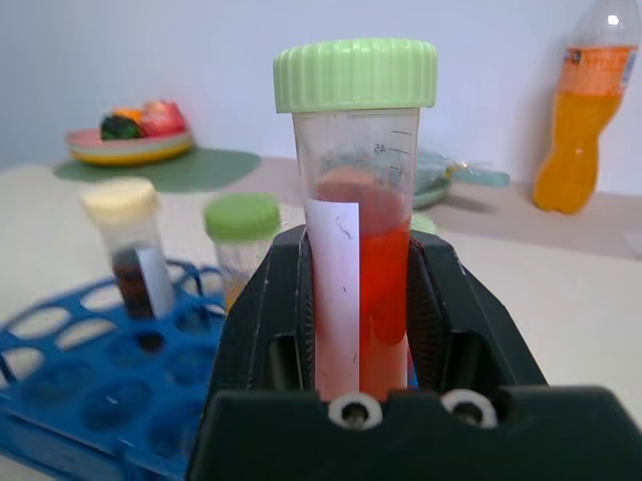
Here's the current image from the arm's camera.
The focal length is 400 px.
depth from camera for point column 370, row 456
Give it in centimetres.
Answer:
Approximately 5.1 centimetres
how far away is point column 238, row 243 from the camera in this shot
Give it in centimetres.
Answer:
Approximately 17.1 centimetres
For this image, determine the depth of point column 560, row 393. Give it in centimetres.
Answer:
Approximately 5.7 centimetres
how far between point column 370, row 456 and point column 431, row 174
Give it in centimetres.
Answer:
Approximately 47.2 centimetres
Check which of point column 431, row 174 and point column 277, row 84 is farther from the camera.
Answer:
Point column 431, row 174
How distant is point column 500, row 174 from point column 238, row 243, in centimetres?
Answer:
Approximately 40.7 centimetres
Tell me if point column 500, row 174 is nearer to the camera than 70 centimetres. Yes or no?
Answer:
Yes
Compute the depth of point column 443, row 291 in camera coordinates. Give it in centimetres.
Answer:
Approximately 7.1 centimetres
